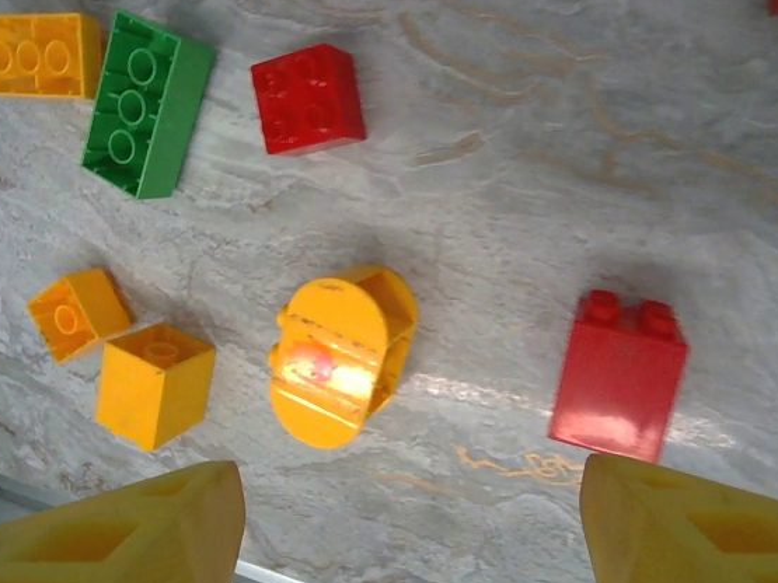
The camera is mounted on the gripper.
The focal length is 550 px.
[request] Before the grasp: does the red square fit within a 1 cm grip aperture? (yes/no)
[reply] no
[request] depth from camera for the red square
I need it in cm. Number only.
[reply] 18.6
